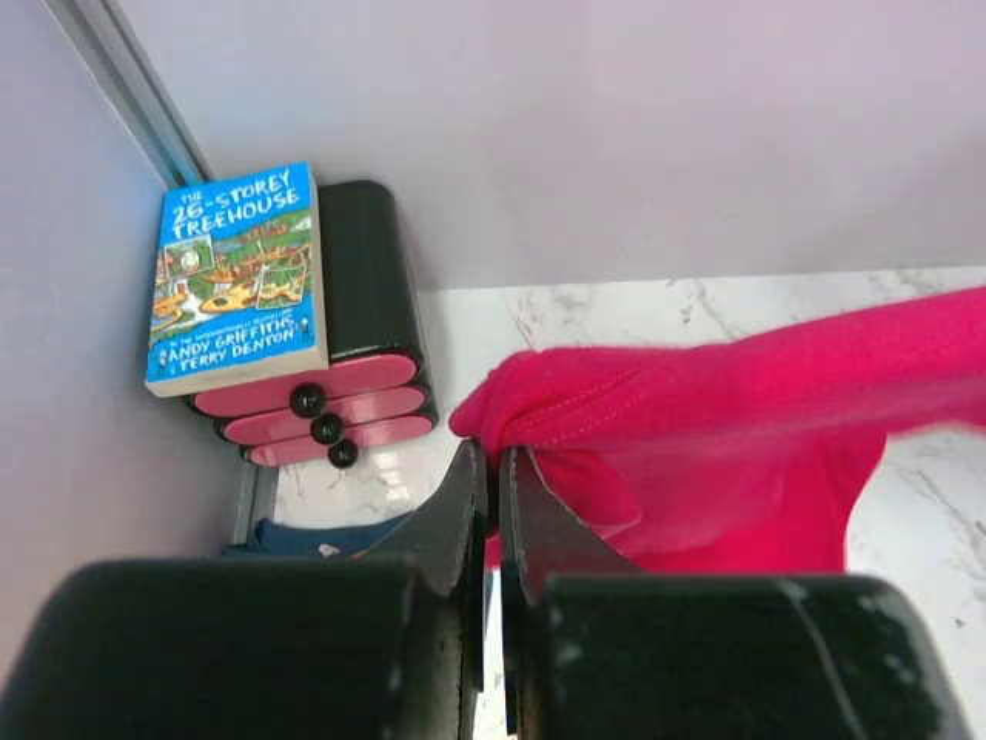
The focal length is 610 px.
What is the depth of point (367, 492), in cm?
60.8
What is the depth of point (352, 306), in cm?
49.9
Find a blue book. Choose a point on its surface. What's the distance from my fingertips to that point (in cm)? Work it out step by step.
Where the fingertips would meet: pixel (494, 447), depth ≈ 14.9 cm
Blue book: pixel (238, 315), depth ≈ 45.9 cm
Ahead = object depth - fingertip depth = 45.9 - 14.9 = 31.0 cm
Right of the fingertips ≈ -20.0 cm
Down from the fingertips ≈ -6.2 cm
Total distance = √(ahead² + right² + down²) = √(31.0² + (-20.0)² + (-6.2)²) = 37.4 cm
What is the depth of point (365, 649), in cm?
3.1
